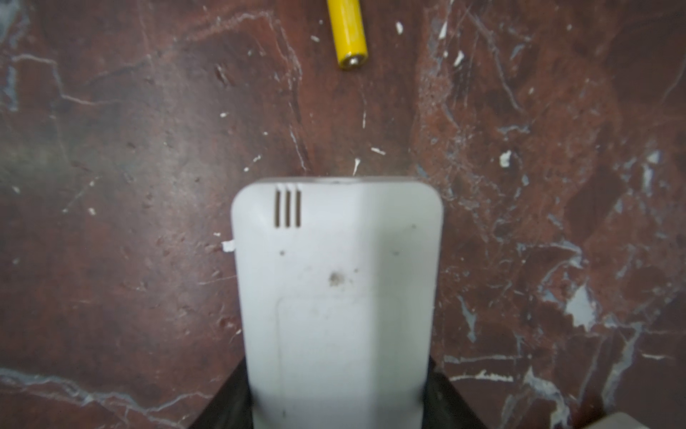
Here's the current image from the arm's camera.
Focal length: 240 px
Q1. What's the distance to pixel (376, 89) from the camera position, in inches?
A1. 3.6 in

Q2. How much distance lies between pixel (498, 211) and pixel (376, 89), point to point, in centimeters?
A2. 7.0 cm

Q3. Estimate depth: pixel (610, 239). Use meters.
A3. 0.111 m

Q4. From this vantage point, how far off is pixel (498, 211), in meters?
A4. 0.103 m

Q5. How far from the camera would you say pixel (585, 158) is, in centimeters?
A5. 10.5 cm

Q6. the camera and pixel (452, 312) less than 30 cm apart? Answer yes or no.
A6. yes

